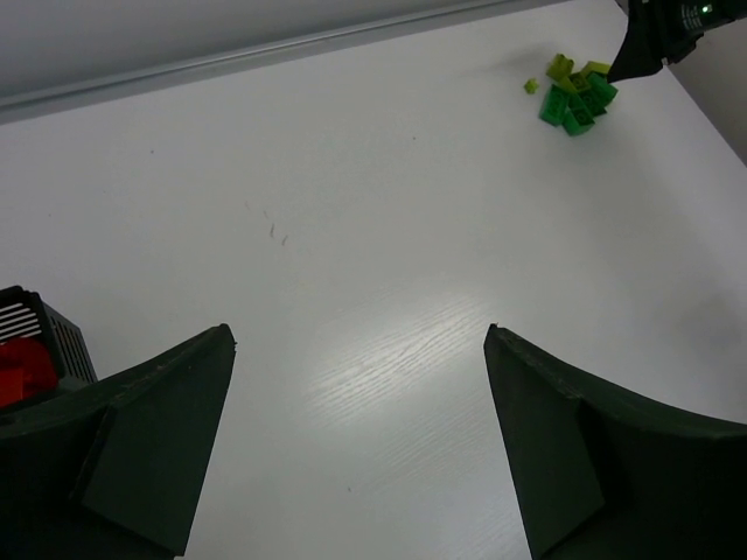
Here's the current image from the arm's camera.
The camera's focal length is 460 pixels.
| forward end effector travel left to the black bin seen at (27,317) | 128 mm |
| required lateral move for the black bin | left |
